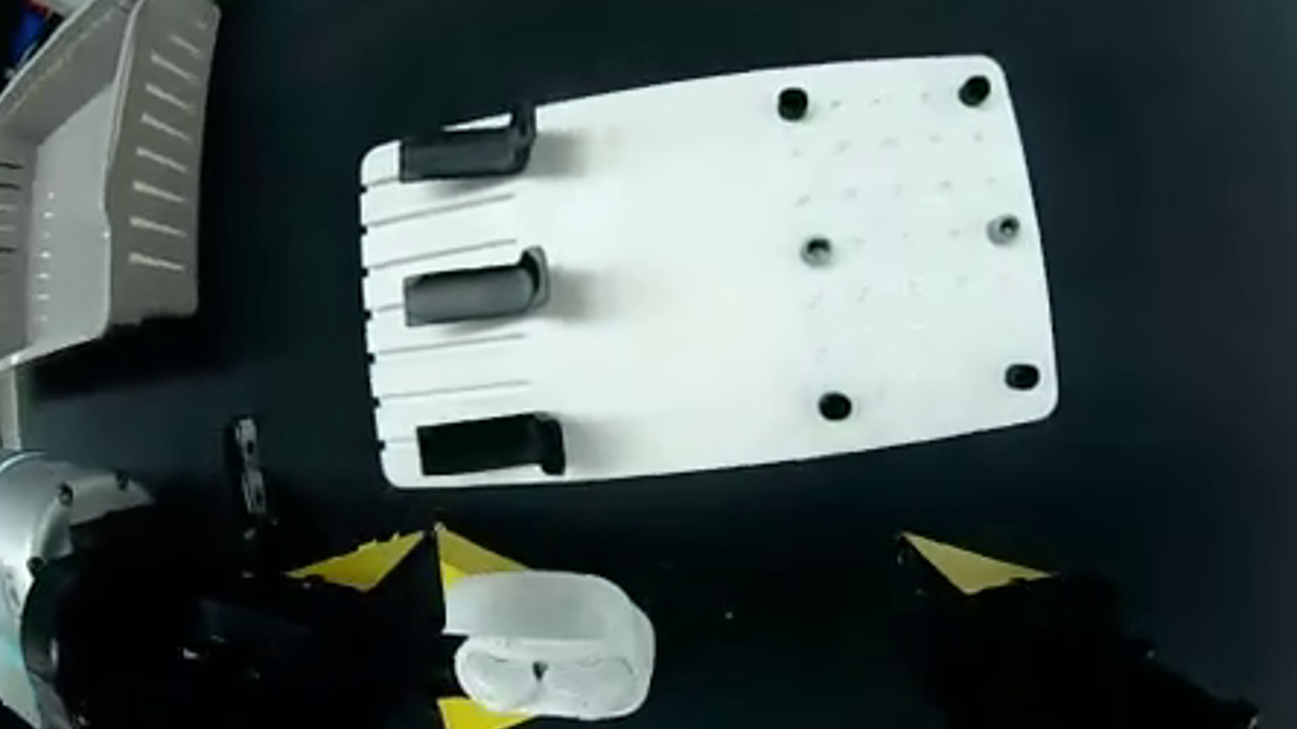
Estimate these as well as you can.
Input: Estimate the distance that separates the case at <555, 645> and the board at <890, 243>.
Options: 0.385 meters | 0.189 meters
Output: 0.189 meters
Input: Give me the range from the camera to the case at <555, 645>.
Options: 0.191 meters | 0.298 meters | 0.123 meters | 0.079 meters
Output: 0.123 meters
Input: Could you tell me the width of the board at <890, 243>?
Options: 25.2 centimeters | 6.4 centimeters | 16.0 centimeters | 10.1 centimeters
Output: 16.0 centimeters
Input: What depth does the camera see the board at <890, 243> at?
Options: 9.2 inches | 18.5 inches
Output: 9.2 inches
